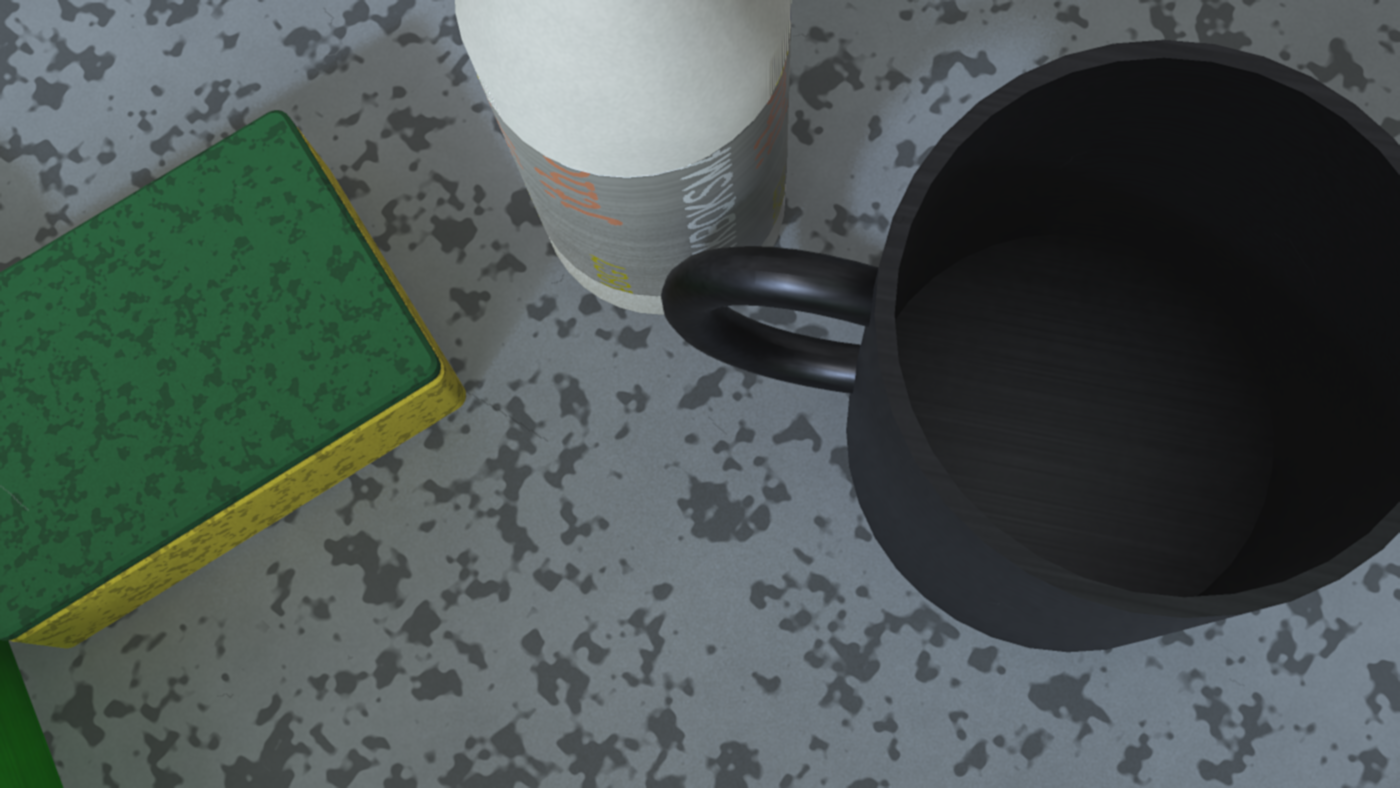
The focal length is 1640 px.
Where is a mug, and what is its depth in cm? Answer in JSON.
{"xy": [1110, 347], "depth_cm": 33.9}
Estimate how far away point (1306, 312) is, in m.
0.304
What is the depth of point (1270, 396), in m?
0.335
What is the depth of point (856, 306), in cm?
26.4
